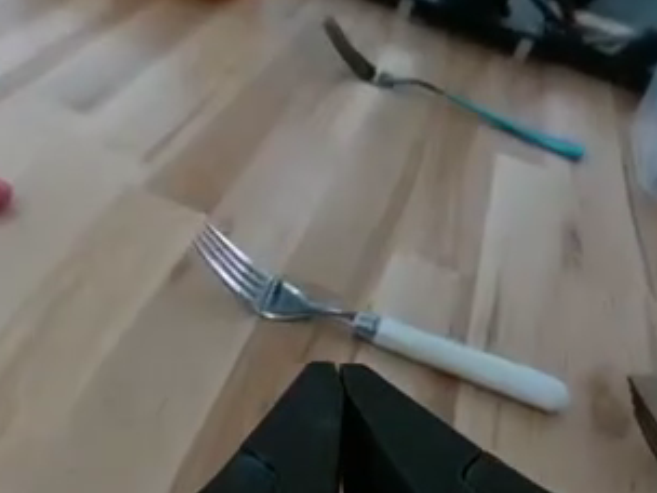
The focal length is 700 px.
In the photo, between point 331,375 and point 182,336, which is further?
point 182,336

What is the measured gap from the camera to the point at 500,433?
280 millimetres

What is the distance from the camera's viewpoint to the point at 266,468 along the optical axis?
2.71 inches

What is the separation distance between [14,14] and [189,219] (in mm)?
229

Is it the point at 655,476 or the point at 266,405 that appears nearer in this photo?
the point at 266,405

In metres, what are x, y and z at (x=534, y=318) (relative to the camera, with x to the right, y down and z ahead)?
(0.099, 0.035, 0.344)

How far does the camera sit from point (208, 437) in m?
0.241

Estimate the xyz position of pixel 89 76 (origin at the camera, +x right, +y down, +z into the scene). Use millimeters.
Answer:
(-142, -101, 411)

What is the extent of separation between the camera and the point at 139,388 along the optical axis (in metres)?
0.249

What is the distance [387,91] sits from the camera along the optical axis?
500mm

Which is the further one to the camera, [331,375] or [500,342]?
[500,342]

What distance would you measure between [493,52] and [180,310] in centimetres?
43.0

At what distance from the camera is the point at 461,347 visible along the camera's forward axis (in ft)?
0.988

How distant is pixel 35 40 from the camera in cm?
42.8

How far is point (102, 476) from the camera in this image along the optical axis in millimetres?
218

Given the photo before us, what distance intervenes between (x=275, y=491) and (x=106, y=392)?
19.7cm

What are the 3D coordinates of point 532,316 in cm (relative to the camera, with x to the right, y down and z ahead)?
(9.8, 3.4, 34.5)

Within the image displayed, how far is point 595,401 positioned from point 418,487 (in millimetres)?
269

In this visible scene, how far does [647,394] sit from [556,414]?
0.157ft

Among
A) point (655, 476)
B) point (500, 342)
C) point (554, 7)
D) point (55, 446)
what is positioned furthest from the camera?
point (554, 7)

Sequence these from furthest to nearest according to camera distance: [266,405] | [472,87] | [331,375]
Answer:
[472,87] → [266,405] → [331,375]

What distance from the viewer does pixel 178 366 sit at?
0.262 meters

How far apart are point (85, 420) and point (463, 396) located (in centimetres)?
15.0
